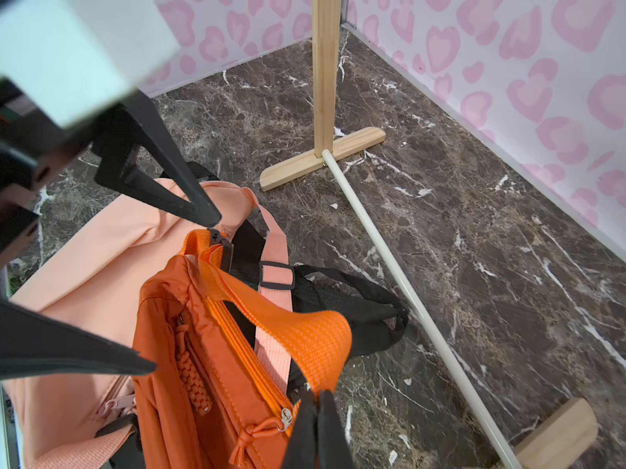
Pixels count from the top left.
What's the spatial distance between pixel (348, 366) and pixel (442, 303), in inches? 5.6
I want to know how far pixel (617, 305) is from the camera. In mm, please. 336
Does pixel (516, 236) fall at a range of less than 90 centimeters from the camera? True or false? true
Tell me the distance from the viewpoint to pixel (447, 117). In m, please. 0.482
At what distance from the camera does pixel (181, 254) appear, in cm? 27.1
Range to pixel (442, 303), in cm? 33.4
